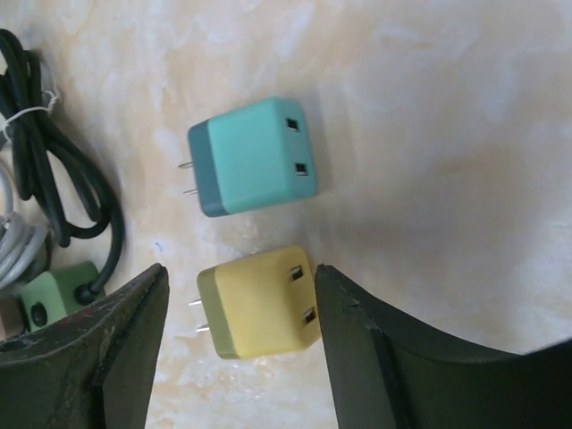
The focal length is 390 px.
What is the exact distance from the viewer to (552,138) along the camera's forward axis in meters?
0.127

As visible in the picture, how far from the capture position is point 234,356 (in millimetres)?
150

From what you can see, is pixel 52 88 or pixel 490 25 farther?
pixel 52 88

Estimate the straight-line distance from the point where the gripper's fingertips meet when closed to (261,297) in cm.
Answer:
1.2

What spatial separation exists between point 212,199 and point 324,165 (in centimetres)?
4.9

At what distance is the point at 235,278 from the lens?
151mm

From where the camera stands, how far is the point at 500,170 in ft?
0.440

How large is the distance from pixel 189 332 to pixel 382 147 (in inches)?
5.54

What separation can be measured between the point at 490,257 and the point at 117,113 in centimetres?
20.5

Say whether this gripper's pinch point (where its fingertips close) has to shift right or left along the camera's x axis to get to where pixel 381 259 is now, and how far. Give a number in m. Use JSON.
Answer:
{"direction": "right", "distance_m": 0.053}

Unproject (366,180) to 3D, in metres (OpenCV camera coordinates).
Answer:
(0.032, -0.013, 0.156)

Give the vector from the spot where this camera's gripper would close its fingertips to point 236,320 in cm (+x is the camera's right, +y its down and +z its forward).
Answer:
(-0.3, 2.0, 0.0)

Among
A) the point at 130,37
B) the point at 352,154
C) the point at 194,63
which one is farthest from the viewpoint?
the point at 130,37

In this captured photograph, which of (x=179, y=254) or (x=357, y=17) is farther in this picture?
(x=179, y=254)

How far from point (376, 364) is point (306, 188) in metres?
0.087

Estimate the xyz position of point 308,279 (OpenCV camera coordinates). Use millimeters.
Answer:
(9, 26, 154)

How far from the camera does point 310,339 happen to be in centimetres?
14.6

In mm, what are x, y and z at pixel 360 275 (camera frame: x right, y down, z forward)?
(30, 25, 160)

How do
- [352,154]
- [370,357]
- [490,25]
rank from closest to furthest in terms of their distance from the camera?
1. [370,357]
2. [490,25]
3. [352,154]

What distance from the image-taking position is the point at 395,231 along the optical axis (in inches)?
5.99

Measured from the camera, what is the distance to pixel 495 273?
13.7 centimetres

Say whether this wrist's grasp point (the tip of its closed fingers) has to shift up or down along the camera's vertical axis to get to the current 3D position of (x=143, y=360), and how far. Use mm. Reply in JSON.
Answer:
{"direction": "down", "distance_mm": 20}

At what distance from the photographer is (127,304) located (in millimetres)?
96

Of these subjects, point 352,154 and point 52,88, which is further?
point 52,88

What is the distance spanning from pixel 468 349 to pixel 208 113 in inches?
6.20

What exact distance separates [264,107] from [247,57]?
4.5 centimetres

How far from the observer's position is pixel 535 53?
0.416 ft
